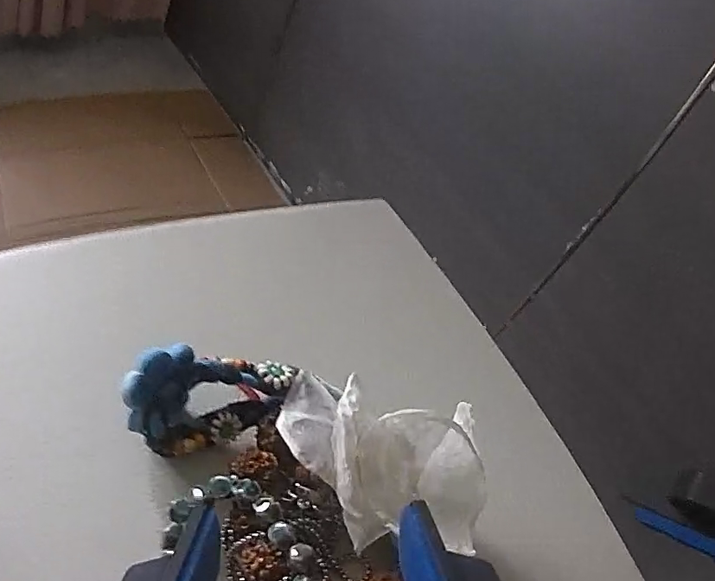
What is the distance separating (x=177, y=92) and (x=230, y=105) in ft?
0.521

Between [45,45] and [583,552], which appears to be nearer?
[583,552]

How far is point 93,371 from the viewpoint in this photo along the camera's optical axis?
0.639ft

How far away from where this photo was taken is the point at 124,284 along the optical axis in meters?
0.231

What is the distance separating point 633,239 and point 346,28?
24.11 inches

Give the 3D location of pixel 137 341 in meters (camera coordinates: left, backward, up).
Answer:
(0.094, -0.213, -0.020)

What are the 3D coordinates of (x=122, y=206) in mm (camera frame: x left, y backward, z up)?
(426, -904, 168)

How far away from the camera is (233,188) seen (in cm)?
105.2

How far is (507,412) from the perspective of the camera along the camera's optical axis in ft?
0.881

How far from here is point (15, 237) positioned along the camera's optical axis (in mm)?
760

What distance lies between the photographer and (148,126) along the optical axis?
1106mm

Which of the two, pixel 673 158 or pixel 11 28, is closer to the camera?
pixel 673 158

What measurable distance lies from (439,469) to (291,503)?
0.052 m

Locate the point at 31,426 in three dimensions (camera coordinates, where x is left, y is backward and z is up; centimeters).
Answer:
(12.2, -16.7, -4.7)

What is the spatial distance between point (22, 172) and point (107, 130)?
0.770ft

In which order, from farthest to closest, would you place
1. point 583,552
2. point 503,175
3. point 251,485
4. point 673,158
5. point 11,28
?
point 11,28 → point 503,175 → point 673,158 → point 583,552 → point 251,485

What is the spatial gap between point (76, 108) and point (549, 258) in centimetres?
105.4

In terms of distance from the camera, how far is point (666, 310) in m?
0.539

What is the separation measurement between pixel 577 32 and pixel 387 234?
1.485ft

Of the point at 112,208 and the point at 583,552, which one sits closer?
the point at 583,552

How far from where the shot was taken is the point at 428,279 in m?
0.316

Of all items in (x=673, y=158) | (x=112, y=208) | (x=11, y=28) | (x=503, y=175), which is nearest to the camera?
(x=673, y=158)

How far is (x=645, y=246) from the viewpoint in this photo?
1.807 ft
